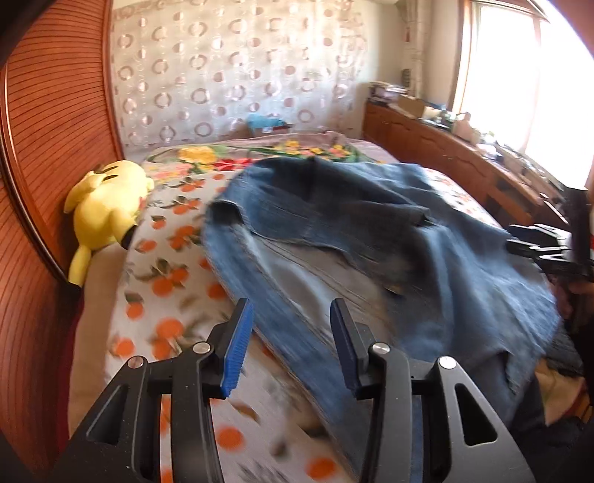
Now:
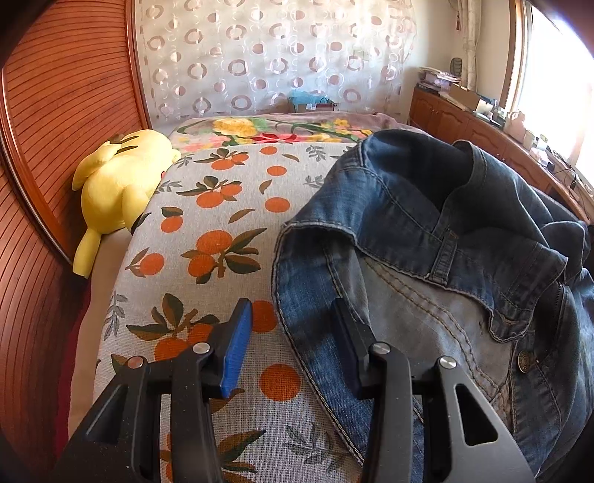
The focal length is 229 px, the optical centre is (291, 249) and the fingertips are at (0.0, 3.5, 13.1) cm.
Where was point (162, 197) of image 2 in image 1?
[151, 210]
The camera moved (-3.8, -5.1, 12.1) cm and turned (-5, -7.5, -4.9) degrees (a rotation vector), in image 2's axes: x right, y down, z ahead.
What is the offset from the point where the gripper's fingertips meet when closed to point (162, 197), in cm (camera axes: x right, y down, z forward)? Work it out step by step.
In image 1: (151, 210)
Lens distortion: too large to triangulate
Depth by eye: about 19.9 cm
Right of the camera: about -12.9 cm
Down from the camera: about -5.1 cm
From the fingertips = (right, down, depth) - fingertips = (-12.9, -5.1, 19.9) - (0.0, 3.5, 13.1) = (-12.9, -8.6, 6.8) cm
If I closed now, would that point be between the fingertips? no
